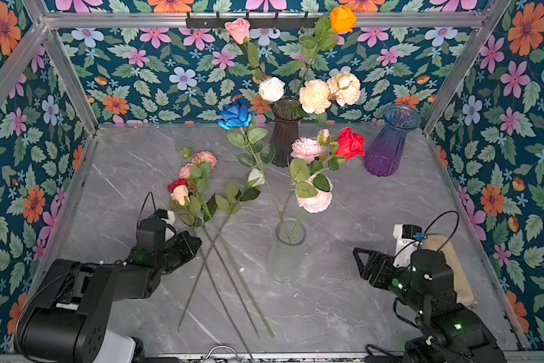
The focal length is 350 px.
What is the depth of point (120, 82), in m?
1.12
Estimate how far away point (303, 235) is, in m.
0.75
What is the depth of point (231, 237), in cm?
96.3
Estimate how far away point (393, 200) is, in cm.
103.7
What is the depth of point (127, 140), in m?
1.19
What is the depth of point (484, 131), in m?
0.99
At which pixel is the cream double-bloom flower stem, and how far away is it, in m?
(316, 95), 0.776 m
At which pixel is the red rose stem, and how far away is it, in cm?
(350, 144), 59.5 cm
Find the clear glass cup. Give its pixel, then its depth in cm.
(289, 237), 79.2 cm
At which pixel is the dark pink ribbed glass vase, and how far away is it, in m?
(285, 112), 0.930 m
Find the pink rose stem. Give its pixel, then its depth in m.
(238, 29), 0.845 m
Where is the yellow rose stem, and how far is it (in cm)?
(342, 18), 86.1 cm
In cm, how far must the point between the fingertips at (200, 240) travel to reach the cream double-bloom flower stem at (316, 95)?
48.1
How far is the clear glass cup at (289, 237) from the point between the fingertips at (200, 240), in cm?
26.6
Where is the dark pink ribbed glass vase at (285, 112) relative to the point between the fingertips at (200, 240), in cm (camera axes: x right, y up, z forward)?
22.6, 34.1, -0.9
